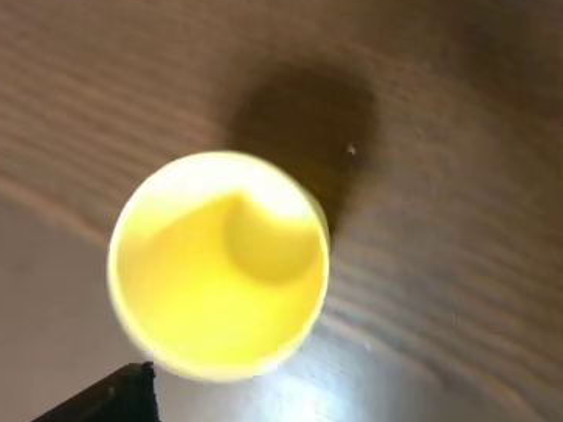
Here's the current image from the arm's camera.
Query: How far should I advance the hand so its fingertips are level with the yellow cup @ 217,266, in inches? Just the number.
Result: 5.5
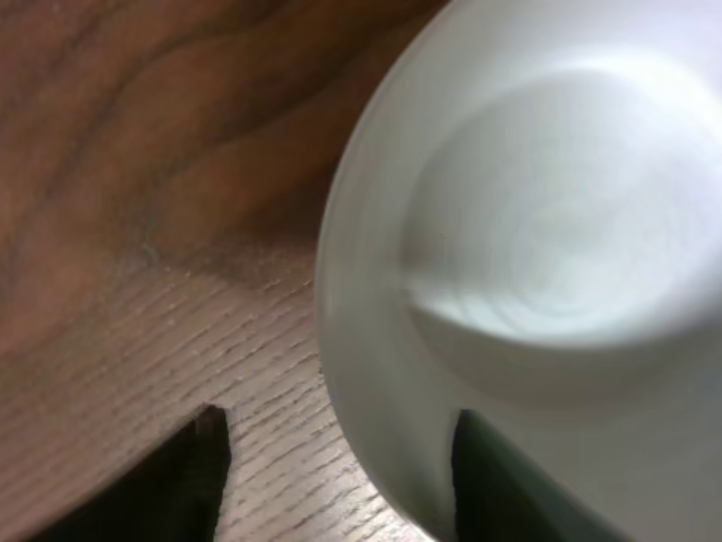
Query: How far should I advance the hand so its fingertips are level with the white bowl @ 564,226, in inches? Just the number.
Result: 1.5
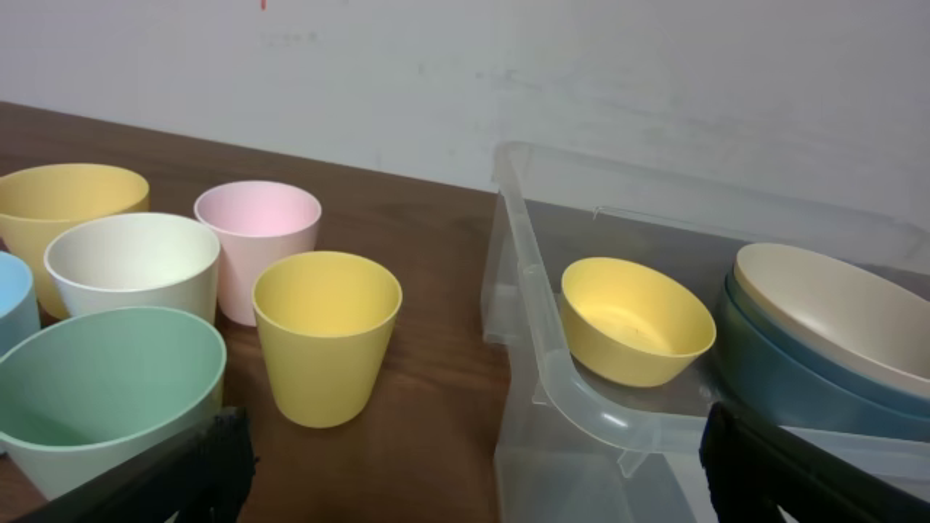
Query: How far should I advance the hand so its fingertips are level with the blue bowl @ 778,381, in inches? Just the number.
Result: 7.0
